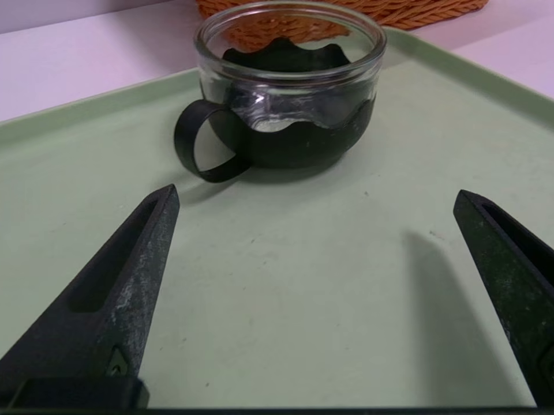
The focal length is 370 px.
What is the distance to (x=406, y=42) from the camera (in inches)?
9.59

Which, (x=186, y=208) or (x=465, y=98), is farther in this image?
(x=465, y=98)

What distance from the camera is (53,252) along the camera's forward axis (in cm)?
14.1

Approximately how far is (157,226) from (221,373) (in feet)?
0.160

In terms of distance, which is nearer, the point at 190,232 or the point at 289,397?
the point at 289,397

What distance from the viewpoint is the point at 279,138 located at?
15.2cm

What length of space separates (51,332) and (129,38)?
0.270m

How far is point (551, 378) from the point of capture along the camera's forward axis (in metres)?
0.075

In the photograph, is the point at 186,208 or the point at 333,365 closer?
the point at 333,365

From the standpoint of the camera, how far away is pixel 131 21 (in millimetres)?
303

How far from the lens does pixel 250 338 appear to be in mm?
119

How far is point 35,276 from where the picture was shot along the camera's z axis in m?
0.134

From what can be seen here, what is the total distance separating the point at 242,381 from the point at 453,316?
0.236ft

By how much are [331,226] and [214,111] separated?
6.5 centimetres

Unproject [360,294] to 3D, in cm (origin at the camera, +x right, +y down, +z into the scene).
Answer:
(2.9, 3.0, 12.9)

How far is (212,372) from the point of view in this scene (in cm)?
11.2

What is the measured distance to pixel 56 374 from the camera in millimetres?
61

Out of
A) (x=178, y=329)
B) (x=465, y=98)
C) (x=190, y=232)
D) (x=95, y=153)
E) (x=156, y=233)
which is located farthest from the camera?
(x=465, y=98)

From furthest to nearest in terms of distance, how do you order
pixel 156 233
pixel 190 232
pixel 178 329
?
pixel 190 232 > pixel 178 329 > pixel 156 233

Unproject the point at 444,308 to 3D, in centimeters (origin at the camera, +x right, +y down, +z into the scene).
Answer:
(5.7, 3.4, 12.5)

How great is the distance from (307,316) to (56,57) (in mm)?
254

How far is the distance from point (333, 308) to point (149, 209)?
6.7 centimetres

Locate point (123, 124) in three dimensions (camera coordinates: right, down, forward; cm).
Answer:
(-7.9, -4.3, 19.4)
